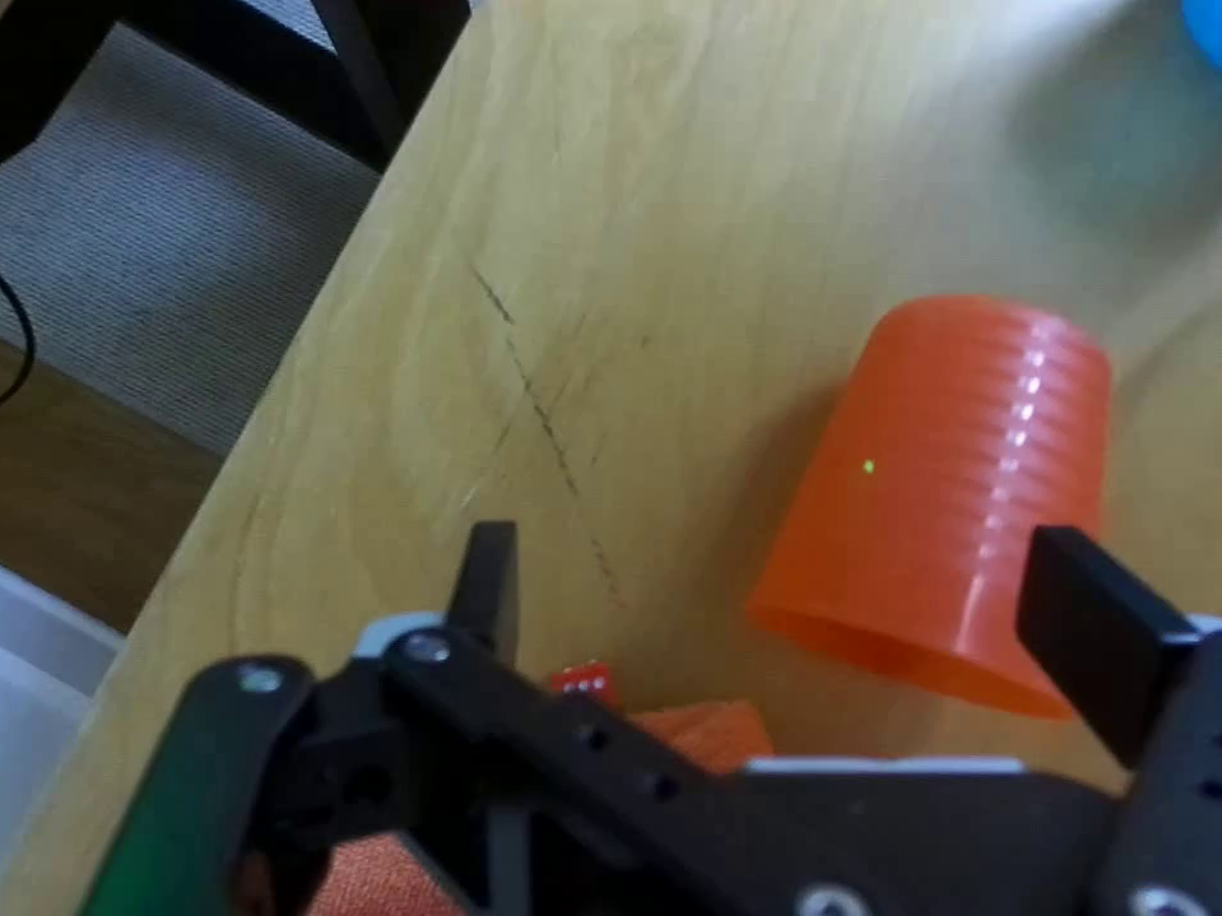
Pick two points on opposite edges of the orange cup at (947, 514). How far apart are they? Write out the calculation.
Real size ≈ 9.5 cm
Edge pixels: (902, 682), (1004, 302)
Apparent size = √((1004 − 902)² + (682 − 302)²) = 393 px
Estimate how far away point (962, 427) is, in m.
0.201
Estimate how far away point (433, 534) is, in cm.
26.0
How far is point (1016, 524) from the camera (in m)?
0.193
